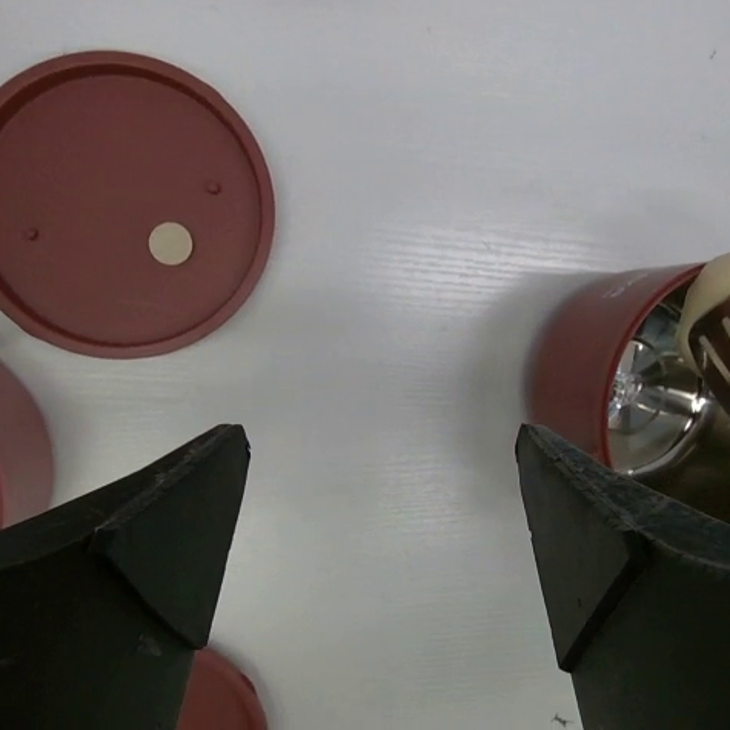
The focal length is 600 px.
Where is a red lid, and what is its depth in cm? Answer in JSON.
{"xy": [114, 191], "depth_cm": 29.1}
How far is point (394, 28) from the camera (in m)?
0.32
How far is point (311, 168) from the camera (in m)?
0.32
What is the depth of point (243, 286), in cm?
29.9
